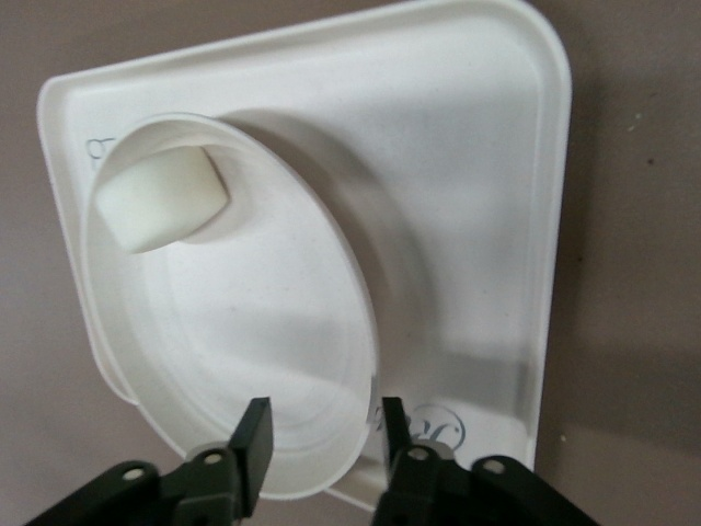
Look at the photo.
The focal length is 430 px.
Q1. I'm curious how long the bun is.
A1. ~2.3 inches.

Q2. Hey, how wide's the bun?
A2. ~1.6 inches.

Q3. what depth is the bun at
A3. ~7.8 inches.

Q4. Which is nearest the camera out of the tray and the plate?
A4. The tray.

